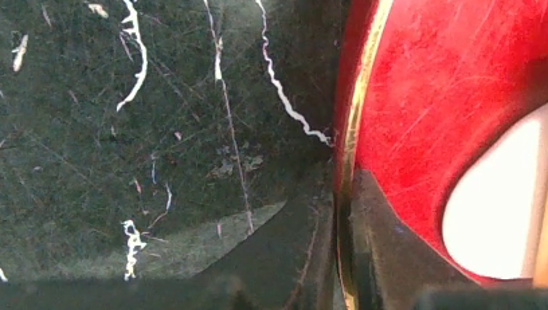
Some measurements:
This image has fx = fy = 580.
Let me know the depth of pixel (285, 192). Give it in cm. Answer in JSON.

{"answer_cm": 15.0}

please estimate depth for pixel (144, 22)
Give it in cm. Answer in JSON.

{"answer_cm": 11.4}

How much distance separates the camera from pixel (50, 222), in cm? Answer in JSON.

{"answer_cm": 13.6}

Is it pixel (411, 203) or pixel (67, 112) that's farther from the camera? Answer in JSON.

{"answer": "pixel (411, 203)"}

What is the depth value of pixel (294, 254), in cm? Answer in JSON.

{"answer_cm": 9.0}

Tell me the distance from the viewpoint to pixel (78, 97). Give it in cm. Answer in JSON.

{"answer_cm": 12.0}

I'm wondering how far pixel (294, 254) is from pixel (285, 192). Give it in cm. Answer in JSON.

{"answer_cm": 6.0}

